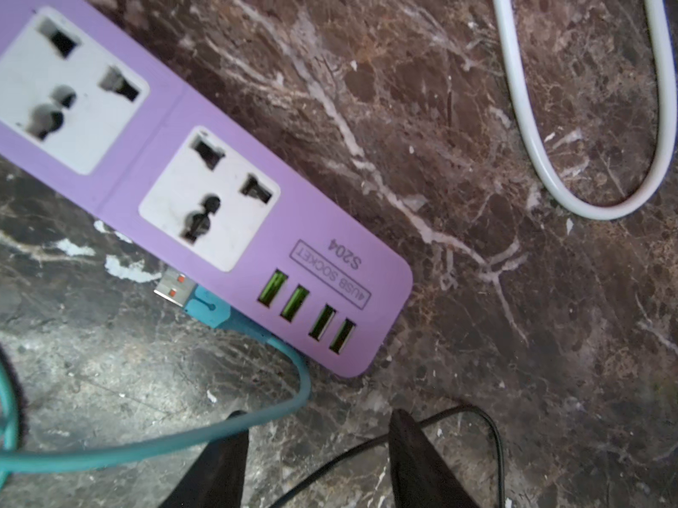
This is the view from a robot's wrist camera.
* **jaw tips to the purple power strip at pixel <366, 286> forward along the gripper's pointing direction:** 30 mm
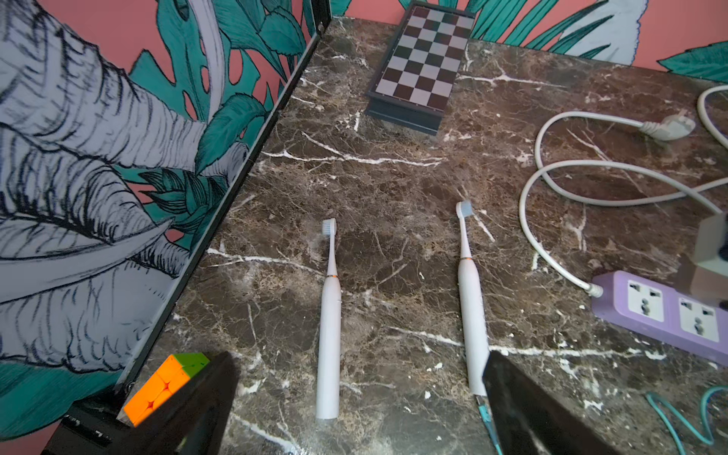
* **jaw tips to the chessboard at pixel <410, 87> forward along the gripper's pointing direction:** 386 mm
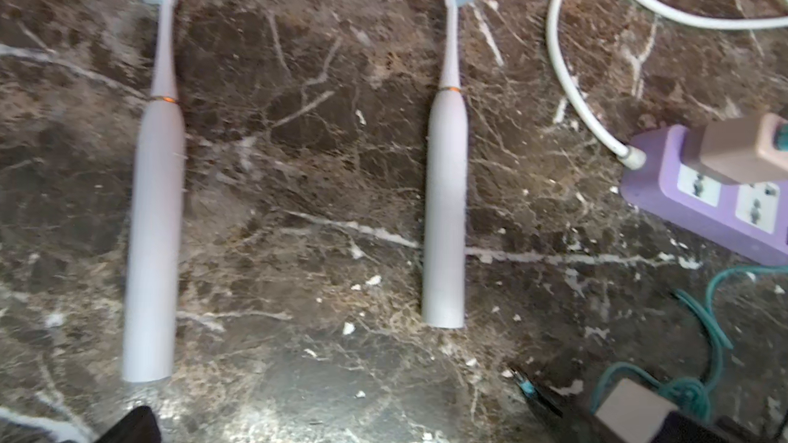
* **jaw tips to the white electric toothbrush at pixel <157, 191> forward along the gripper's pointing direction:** 129 mm
